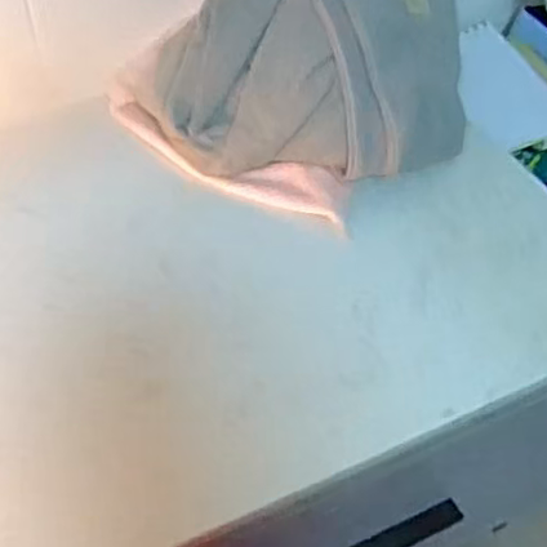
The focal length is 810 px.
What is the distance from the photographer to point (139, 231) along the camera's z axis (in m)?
0.736

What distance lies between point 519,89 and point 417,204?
1.065ft

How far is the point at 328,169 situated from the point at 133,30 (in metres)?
0.452

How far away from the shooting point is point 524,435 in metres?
0.998

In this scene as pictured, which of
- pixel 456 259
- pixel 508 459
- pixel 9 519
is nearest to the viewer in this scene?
pixel 9 519

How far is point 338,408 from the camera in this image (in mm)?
625

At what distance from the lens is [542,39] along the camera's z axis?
1022 millimetres

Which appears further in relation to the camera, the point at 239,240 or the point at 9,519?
the point at 239,240

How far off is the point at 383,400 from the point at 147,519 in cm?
19.5

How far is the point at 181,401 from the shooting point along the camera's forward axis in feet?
2.077

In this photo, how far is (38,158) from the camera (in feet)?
2.594

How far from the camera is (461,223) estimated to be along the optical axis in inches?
29.80

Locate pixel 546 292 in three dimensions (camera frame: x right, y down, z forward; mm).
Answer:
(231, 16, 703)

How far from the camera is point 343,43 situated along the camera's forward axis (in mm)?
746

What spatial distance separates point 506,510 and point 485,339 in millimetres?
428

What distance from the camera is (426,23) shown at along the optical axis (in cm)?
77.2

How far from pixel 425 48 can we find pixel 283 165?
17.6cm

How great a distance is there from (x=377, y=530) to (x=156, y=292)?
0.282 metres

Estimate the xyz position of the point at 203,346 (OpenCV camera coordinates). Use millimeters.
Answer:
(-57, 59, 663)

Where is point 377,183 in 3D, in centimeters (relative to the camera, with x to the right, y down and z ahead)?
(9.8, -8.5, 77.4)

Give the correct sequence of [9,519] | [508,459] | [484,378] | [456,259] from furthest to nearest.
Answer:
[508,459]
[456,259]
[484,378]
[9,519]

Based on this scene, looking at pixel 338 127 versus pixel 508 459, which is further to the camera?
pixel 508 459

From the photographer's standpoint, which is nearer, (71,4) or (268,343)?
(268,343)
